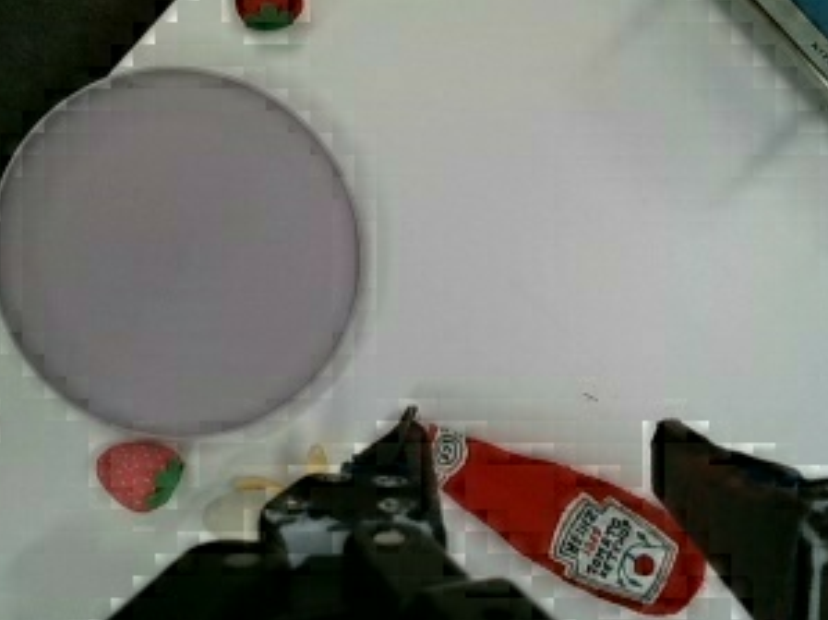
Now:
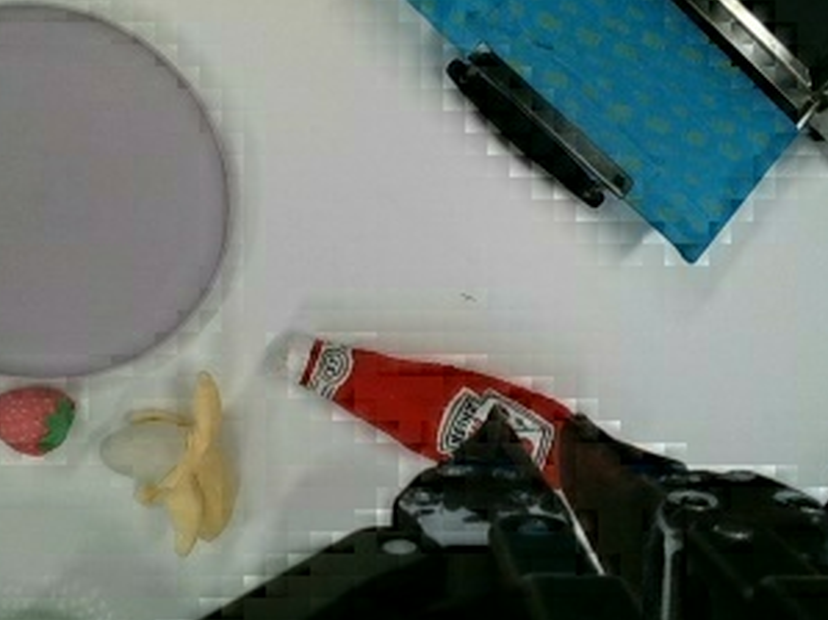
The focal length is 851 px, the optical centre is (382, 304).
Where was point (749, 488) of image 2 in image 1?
on the gripper
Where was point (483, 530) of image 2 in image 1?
on the gripper
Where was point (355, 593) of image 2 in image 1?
on the gripper
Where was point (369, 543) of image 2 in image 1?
on the gripper
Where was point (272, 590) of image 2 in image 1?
on the gripper
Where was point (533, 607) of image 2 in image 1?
on the gripper
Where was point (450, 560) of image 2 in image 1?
on the gripper
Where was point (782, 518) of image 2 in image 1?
on the gripper
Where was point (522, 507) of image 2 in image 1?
on the gripper
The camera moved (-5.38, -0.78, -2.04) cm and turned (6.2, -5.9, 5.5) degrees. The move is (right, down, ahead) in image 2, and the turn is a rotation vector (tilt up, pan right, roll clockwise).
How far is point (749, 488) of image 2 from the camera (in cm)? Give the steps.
Match in image 1: it moves with the camera, so can't triangulate
Estimated depth ≈ 13.3 cm
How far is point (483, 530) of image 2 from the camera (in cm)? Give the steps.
Match in image 1: it moves with the camera, so can't triangulate
Estimated depth ≈ 11.4 cm
